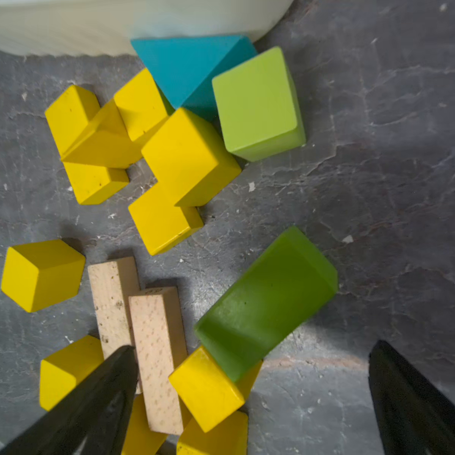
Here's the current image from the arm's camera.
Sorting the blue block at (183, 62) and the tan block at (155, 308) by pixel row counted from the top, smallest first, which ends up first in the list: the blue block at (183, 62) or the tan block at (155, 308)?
The blue block.
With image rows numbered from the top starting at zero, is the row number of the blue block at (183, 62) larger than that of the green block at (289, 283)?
No.
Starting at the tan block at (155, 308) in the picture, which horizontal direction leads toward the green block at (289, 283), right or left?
Right.
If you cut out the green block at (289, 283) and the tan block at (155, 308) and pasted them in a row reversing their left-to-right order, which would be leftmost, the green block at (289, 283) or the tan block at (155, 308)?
The green block.
